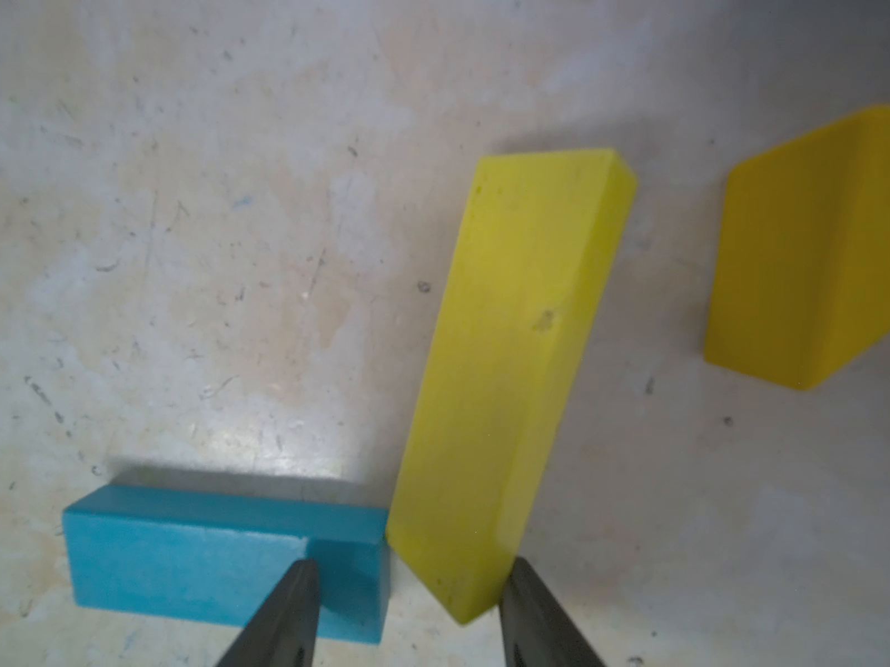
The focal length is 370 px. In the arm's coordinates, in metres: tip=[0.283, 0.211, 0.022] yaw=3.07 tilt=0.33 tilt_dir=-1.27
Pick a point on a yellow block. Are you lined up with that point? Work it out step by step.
Yellow block: at (835, 249)
Where the gripper would land: (420, 542)
Error right in the picture ≈ 0.068 m
Error up in the picture ≈ 0.072 m
Picture right, in the arm's axes = (cos(yaw), sin(yaw)) = (cos(3.07), sin(3.07)) = (-0.997, 0.072)
Picture up, in the arm's axes = (-sin(yaw), cos(yaw)) = (-0.072, -0.997)
Move = error right × picture right + error up × picture up = 0.068 × (-0.997, 0.072) + 0.072 × (-0.072, -0.997) = (-0.073, -0.067) m
New position = tip + move = (0.283, 0.211) + (-0.073, -0.067) = (0.210, 0.144) m
Length of the move = √((-0.073)² + (-0.067)²) = 0.099 m
Lined up (within 0.02 m)? 0.099 ≥ 0.02, so no
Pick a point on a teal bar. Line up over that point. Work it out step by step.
Teal bar: at (209, 555)
Where the gripper would land: (420, 542)
Error right in the picture ≈ -0.054 m
Error up in the picture ≈ 0.001 m
Picture right, in the arm's axes = (cos(yaw), sin(yaw)) = (cos(3.07), sin(3.07)) = (-0.997, 0.072)
Picture up, in the arm's axes = (-sin(yaw), cos(yaw)) = (-0.072, -0.997)
Move = error right × picture right + error up × picture up = -0.054 × (-0.997, 0.072) + 0.001 × (-0.072, -0.997) = (0.054, -0.005) m
New position = tip + move = (0.283, 0.211) + (0.054, -0.005) = (0.337, 0.206) m
Length of the move = √(0.054² + (-0.005)²) = 0.054 m
Already lined up (within 0.02 m)? 0.054 ≥ 0.02, so no
